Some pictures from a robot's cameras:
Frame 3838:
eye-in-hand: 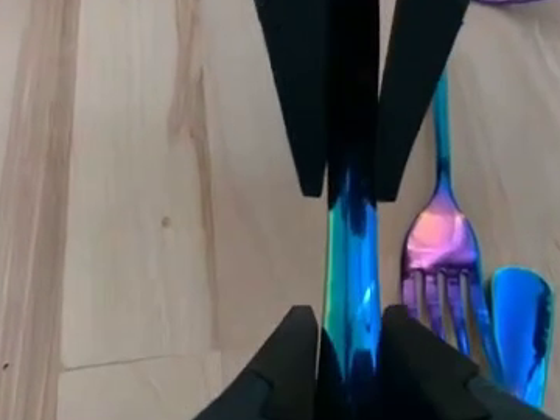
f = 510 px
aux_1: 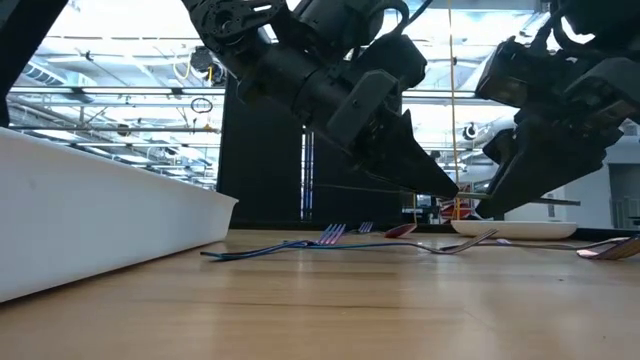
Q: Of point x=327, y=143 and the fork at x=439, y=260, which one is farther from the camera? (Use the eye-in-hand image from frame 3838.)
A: the fork at x=439, y=260
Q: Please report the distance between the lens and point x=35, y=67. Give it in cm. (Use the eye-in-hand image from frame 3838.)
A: 19.3 cm
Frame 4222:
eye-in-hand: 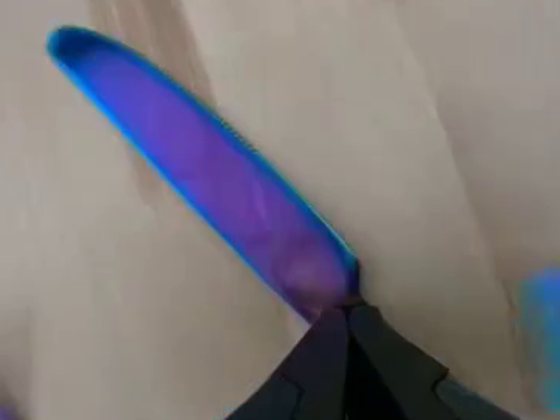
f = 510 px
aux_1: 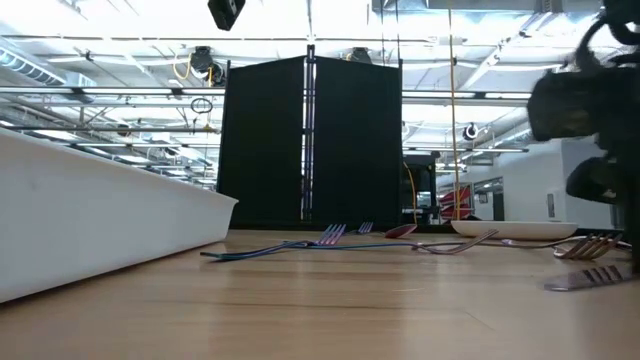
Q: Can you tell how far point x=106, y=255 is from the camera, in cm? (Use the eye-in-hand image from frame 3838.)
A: 15.7 cm
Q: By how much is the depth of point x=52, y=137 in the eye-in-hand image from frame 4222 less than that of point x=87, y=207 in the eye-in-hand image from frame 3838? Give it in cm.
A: 4.1 cm
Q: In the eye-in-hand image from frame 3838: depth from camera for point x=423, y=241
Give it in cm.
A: 15.0 cm
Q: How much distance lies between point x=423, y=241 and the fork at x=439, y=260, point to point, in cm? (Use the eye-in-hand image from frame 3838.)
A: 0.7 cm
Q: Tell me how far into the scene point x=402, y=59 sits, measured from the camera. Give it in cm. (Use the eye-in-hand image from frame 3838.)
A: 8.9 cm
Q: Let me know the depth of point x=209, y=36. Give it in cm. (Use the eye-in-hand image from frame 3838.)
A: 19.5 cm
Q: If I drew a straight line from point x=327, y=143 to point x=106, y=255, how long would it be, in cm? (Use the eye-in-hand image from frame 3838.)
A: 9.1 cm
